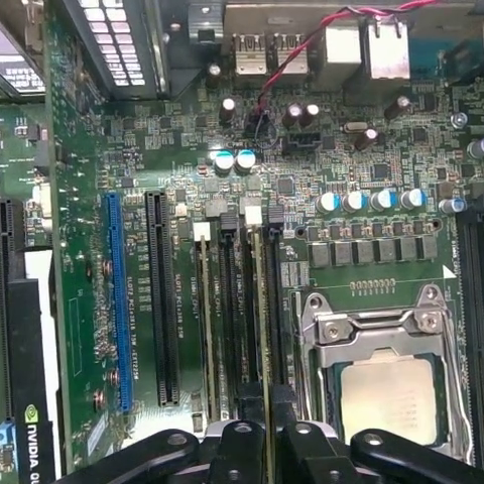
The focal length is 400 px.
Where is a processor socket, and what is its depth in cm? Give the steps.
Position in the image: (386, 389)
Endpoints: (301, 383), (458, 372)
Apparent size = sqrt((458 - 301)**2 + (383 - 372)**2) = 157 px
Real size ~ 7.4 cm
Depth = focal length * real size / apparent size = 400 * 7.4 / 157 = 18.9 cm
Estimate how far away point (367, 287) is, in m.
0.18
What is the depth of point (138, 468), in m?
0.09
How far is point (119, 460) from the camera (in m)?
0.09
